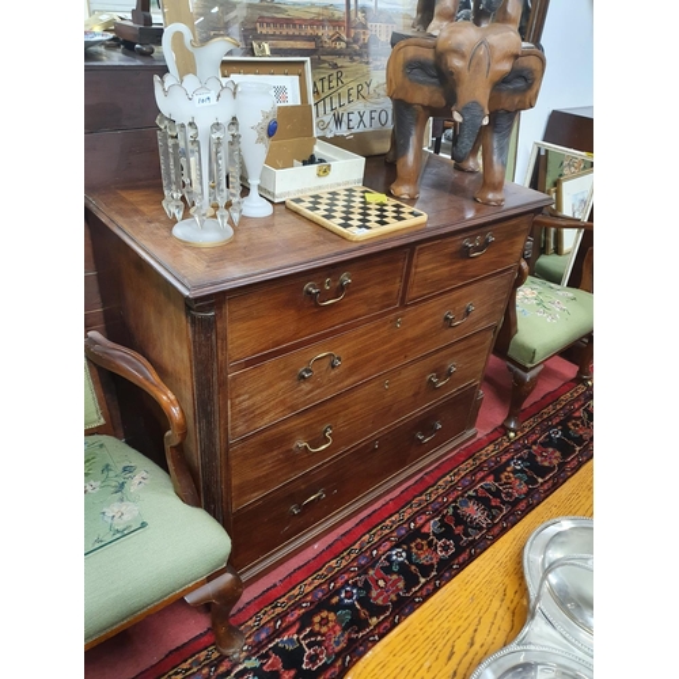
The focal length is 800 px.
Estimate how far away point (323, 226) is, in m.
1.562
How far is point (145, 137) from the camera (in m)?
1.636
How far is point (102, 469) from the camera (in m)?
1.581
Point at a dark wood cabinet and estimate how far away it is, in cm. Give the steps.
Position in the image: (306, 353)
Endpoints: (110, 337), (501, 317)
Apparent span = √((501 − 110)² + (337 − 317)²) = 392 px
Physical span ≈ 81.2 cm
Depth = focal length × physical span / apparent span = 800 × 81.2 / 392 = 165.7 cm
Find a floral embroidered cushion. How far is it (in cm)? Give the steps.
Position in the image: (139, 538)
Endpoints: (128, 446), (144, 609)
Apparent span = √((144 − 128)² + (609 − 446)²) = 164 px
Physical span ≈ 30.0 cm
Depth = focal length × physical span / apparent span = 800 × 30.0 / 164 = 146.3 cm
